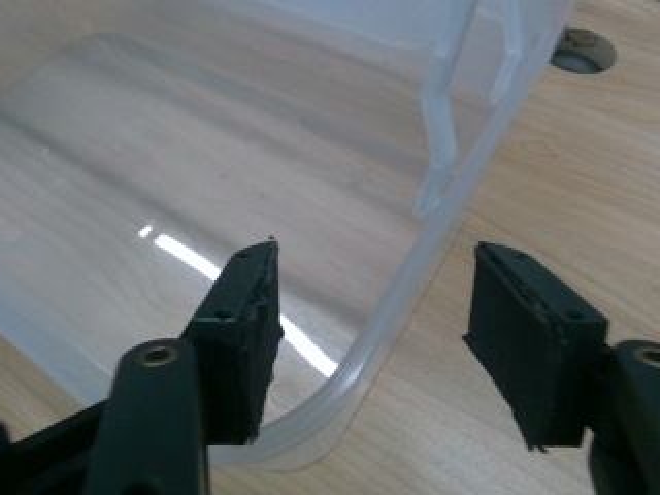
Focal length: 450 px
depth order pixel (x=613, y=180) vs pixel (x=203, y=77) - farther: Pixel (x=203, y=77).
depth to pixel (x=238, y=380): 7.4 centimetres.
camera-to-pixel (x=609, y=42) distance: 30.2 centimetres.
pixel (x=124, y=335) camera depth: 21.0 centimetres.
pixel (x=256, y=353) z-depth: 7.9 centimetres.
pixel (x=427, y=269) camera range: 21.9 centimetres.
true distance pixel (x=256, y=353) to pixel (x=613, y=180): 24.0 centimetres.
